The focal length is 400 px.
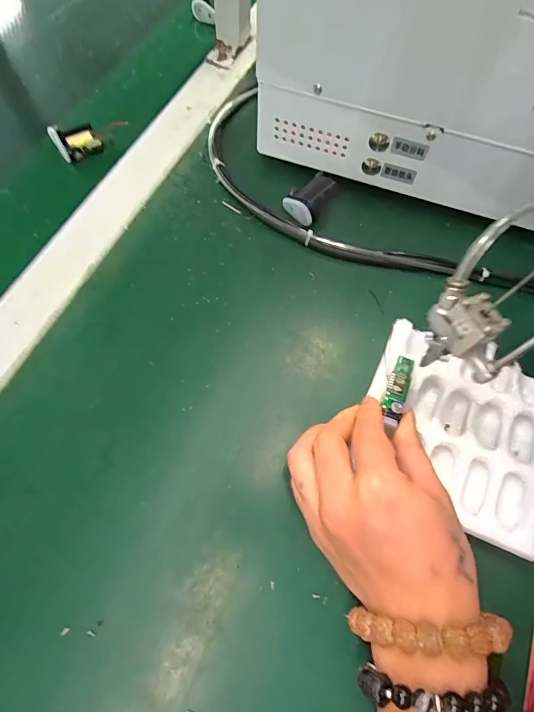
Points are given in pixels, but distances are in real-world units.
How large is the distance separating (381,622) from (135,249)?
1.075 ft

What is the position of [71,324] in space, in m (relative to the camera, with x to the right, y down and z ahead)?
(-0.159, -0.026, 0.328)

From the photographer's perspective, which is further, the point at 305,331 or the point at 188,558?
the point at 305,331

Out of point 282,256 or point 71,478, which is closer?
point 71,478

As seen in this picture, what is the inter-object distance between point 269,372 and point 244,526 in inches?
4.47

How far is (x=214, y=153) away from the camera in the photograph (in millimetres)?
395

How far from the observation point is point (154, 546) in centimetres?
26.1

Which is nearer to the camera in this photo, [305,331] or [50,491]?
[50,491]

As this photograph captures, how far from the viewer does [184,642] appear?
24.1 centimetres

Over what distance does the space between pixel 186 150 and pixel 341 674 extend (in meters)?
0.448

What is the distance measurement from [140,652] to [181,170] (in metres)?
0.393

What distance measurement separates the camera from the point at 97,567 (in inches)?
10.05

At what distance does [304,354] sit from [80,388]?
0.573 feet

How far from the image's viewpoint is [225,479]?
0.921 feet

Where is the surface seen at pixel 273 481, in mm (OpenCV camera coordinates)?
(5, 87, 280)

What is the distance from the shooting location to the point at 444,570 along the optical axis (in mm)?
200

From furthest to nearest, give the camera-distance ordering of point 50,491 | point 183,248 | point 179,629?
1. point 183,248
2. point 50,491
3. point 179,629

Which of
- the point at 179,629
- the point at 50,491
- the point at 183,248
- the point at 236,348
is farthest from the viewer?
the point at 183,248

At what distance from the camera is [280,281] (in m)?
0.352

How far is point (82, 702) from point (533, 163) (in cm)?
47.4

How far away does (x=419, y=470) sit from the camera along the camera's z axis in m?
0.244

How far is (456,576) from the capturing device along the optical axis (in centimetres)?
20.1

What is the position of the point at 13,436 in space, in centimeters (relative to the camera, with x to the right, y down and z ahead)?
(-17.9, 5.7, 28.6)
